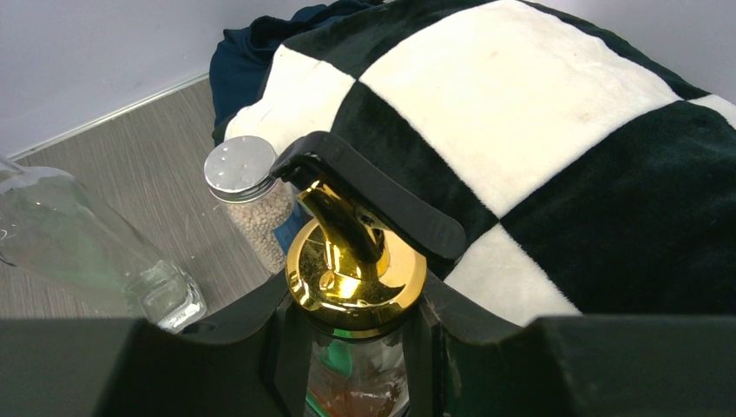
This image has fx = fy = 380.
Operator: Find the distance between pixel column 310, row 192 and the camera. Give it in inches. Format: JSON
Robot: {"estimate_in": 2.6}
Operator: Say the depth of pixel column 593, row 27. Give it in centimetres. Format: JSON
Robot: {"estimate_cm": 28.1}
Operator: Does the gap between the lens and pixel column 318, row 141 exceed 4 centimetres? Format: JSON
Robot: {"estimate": true}
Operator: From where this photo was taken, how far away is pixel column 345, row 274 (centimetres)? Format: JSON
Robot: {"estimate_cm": 8.6}
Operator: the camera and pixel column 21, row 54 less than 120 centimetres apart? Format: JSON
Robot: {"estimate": true}
